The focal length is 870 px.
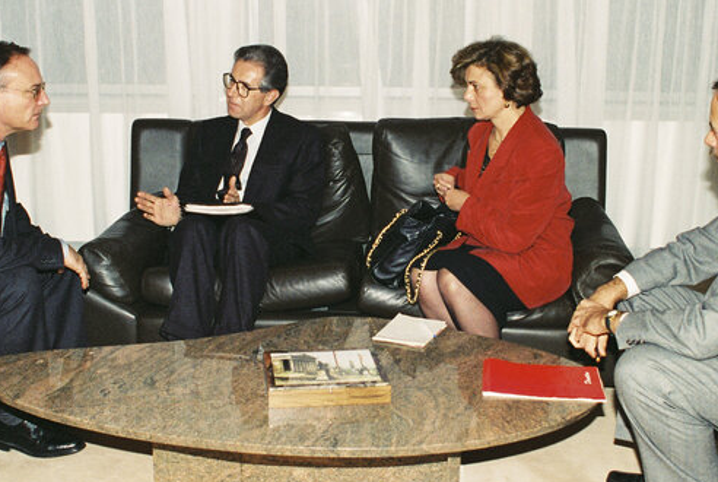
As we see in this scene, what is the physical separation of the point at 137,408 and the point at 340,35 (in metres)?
2.52

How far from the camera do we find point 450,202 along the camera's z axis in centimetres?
308

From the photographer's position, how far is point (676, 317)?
2057 millimetres

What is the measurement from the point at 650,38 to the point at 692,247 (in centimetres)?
196

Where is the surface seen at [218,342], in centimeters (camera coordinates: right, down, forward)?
(-39, 28, 245)

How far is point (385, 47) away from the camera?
4.12 metres

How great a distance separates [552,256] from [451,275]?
0.37m

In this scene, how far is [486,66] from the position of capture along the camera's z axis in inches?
115

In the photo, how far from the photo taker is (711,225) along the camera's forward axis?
8.00ft

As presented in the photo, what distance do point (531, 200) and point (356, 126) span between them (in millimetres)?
967

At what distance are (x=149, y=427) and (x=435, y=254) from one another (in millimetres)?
1373

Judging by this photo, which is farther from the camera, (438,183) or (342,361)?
(438,183)

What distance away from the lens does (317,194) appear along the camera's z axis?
11.1 feet

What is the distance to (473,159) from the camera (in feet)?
10.3

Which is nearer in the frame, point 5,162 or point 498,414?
point 498,414

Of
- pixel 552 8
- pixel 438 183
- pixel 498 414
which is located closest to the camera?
pixel 498 414

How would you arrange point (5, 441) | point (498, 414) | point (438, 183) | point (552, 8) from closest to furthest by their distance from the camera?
point (498, 414), point (5, 441), point (438, 183), point (552, 8)

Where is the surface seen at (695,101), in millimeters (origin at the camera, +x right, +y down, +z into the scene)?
(1605, -665, 4149)

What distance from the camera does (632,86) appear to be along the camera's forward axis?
412cm

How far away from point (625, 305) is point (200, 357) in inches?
46.8

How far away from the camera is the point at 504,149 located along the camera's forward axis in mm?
2968

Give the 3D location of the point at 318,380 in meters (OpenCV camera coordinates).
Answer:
(-0.09, 0.33, 2.06)

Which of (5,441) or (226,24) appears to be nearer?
(5,441)
